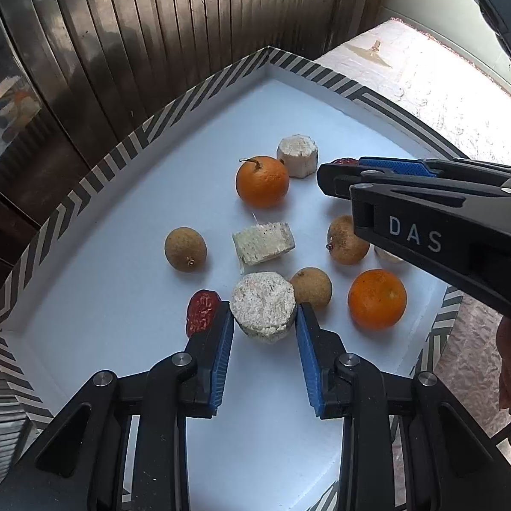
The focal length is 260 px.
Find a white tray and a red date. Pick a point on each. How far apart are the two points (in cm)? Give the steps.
White tray: at (104, 303), depth ~ 14.3 cm
Red date: at (203, 311), depth ~ 12.9 cm
Difference in the image plane ~ 6.9 cm
Depth difference = 14.3 - 12.9 = 1.4 cm
Straight-line distance = sqrt(difference in the image plane**2 + depth difference**2) = sqrt(6.9**2 + 1.4**2) = 7.0 cm
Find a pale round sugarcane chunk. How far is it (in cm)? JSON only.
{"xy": [262, 309], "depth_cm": 11.2}
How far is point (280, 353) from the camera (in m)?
0.139
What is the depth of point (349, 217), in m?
0.148
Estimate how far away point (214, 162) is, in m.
0.182
